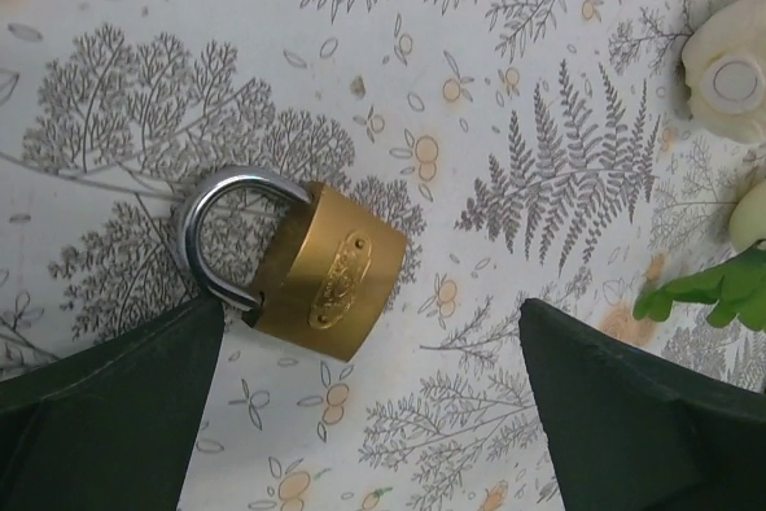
the white radish @ (765, 214) forward offset from the jaw tips along the approach axis	15.0 centimeters
fingertip plane to the brass padlock	0.9 centimeters
the brass padlock left or right of hand	Left
the white radish @ (765, 214) lateral offset from jaws	Right: 26.0 centimeters
